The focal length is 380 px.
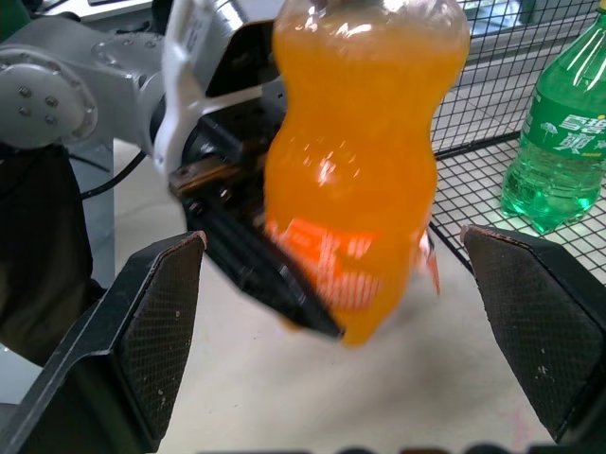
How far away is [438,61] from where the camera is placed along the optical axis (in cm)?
8.9

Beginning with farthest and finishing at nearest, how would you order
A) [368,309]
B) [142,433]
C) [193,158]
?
[193,158], [368,309], [142,433]

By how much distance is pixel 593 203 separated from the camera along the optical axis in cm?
26.1

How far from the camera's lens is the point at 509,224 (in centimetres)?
28.3

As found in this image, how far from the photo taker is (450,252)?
0.871 ft

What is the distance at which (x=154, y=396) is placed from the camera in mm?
67

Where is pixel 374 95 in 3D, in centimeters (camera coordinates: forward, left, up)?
(9.2, -1.9, 3.2)

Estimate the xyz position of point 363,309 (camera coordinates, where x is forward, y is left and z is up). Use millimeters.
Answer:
(123, -21, -28)

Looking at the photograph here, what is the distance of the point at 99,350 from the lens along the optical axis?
5.5cm

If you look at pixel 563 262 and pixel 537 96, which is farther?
pixel 537 96

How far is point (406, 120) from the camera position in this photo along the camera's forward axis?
0.098m

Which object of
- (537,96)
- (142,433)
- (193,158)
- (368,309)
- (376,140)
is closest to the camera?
(142,433)

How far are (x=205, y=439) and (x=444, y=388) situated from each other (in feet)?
0.413

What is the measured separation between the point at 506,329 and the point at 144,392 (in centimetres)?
7.6

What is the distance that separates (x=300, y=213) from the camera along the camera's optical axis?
0.379 ft

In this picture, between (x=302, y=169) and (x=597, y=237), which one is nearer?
(x=302, y=169)

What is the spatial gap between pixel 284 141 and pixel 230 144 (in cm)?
3.5

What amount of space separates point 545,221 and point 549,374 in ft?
0.798

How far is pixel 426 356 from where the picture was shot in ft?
0.688

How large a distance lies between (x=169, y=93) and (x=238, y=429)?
162 mm

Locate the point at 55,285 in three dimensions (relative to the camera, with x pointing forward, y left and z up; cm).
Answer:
(71.5, 47.1, -11.7)

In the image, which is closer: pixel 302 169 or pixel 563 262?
pixel 563 262
